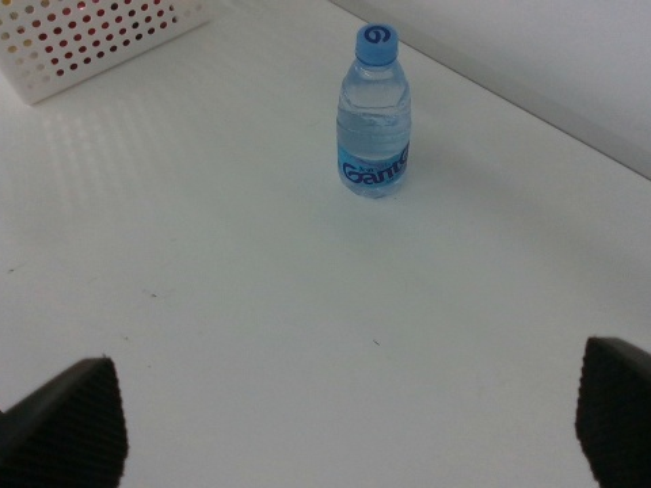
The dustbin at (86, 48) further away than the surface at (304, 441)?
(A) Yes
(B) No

(A)

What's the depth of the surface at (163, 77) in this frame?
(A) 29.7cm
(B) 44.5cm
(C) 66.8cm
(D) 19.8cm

(C)

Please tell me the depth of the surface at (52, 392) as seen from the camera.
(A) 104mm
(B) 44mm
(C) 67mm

(A)

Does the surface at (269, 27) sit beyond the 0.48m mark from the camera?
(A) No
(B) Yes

(B)

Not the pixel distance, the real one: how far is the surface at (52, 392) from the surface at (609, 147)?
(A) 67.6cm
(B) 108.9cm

(A)

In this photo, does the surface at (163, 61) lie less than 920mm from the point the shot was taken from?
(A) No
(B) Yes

(B)

